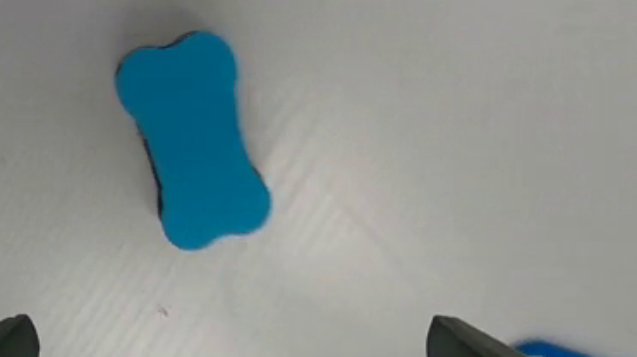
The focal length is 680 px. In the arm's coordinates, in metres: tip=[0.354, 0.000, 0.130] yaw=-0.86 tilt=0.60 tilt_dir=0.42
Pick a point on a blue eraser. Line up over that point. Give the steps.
Blue eraser: at (177, 88)
Spot straight below the gripper: (178, 209)
Error right in the picture ≈ 0.001 m
Error up in the picture ≈ 0.044 m
Picture right, in the arm's axes = (cos(yaw), sin(yaw)) = (cos(-0.86), sin(-0.86)) = (0.652, -0.758)
Picture up, in the arm's axes = (-sin(yaw), cos(yaw)) = (0.758, 0.652)
Move = error right · picture right + error up · picture up = 0.001 · (0.652, -0.758) + 0.044 · (0.758, 0.652) = (0.034, 0.028) m
Target = tip + move = (0.354, 0.000) + (0.034, 0.028) = (0.388, 0.028) m
Length of the move = √(0.034² + 0.028²) = 0.044 m
Lined up already (within 0.02 m)? 0.044 ≥ 0.02, so no
